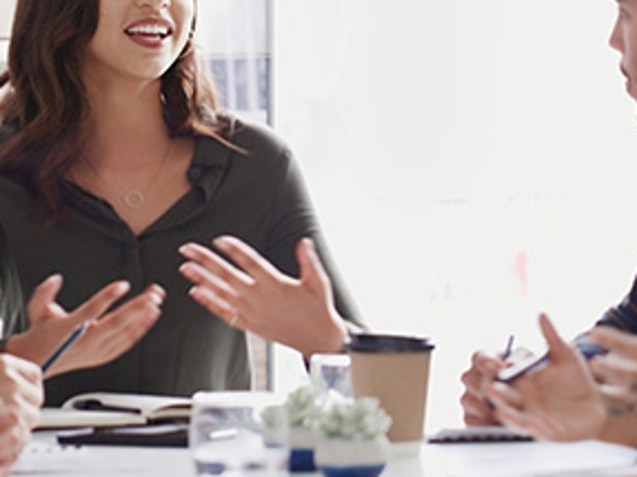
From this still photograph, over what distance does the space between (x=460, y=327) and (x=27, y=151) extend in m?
1.82

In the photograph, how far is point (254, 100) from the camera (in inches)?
178

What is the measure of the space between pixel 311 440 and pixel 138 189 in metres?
1.22

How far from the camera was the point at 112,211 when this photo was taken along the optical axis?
2.92 metres

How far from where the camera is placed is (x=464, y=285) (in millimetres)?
4542

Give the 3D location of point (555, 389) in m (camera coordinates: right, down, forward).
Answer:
(0.24, 0.15, 1.86)

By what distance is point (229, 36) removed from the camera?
176 inches

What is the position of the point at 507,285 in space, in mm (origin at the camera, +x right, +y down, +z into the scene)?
(467, 115, 4487)

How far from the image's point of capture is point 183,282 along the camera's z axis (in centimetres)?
295

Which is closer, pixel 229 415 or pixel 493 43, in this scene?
pixel 229 415

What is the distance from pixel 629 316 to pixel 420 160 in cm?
188

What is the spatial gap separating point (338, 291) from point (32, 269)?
20.0 inches

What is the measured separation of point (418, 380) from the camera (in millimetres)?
2034

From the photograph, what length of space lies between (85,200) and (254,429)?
129 cm

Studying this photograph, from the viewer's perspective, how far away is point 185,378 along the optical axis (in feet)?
9.67

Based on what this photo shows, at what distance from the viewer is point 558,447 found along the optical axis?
2132mm

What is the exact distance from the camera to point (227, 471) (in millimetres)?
1707

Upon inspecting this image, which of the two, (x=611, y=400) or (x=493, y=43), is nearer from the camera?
(x=611, y=400)

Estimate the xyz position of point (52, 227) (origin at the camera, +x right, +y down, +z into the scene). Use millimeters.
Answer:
(-441, -18, 2928)

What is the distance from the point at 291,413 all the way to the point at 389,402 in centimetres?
17
